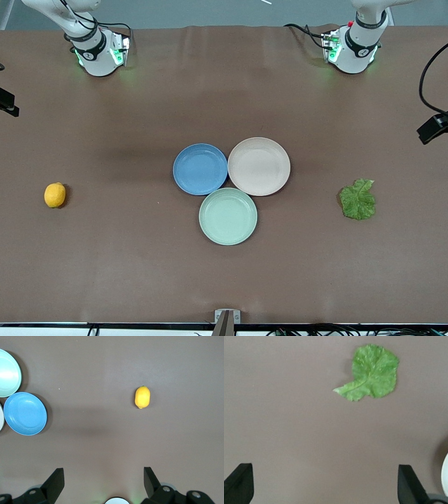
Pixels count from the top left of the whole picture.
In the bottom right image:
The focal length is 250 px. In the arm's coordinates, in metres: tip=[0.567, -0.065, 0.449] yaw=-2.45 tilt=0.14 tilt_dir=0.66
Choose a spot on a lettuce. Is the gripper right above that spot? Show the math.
Lettuce: pixel (370, 372)
Spot straight below the gripper: (361, 395)
Gap right in the picture ≈ 0.022 m
Gap up in the picture ≈ 0.056 m
Picture right, in the arm's axes = (cos(yaw), sin(yaw)) = (cos(-2.45), sin(-2.45)) = (-0.770, -0.638)
Picture up, in the arm's axes = (-sin(yaw), cos(yaw)) = (0.638, -0.770)
Move = gap right × picture right + gap up × picture up = 0.022 × (-0.770, -0.638) + 0.056 × (0.638, -0.770) = (0.019, -0.057) m
New position = tip + move = (0.567, -0.065) + (0.019, -0.057) = (0.586, -0.122) m
Distance to move = √(0.019² + (-0.057)²) = 0.060 m
Lined up (within 0.02 m)? 0.060 ≥ 0.02, so no
